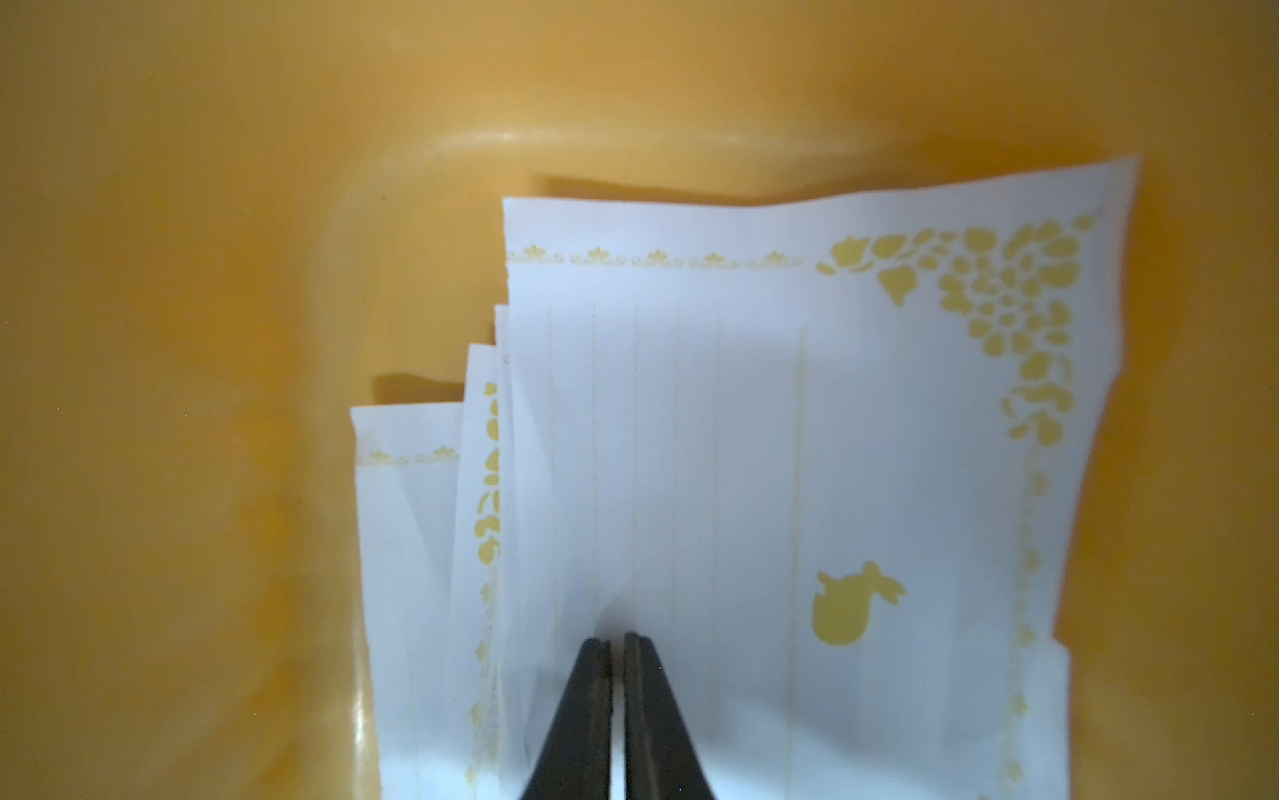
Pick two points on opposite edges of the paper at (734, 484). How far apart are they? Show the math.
Actual span ≈ 11.1 cm
Edge pixels: (519, 488), (1080, 479)
Span in the image = √((1080 − 519)² + (488 − 479)²) = 561 px
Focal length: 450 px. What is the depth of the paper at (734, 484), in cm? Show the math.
Depth = focal length × actual span / span in the image = 450 × 11.1 / 561 = 8.9 cm
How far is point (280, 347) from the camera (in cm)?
8.8
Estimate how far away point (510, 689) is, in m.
0.097
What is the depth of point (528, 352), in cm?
9.1
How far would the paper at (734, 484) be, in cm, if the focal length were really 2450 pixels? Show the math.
Depth = focal length × actual span / span in the image = 2450 × 11.1 / 561 = 48.5 cm
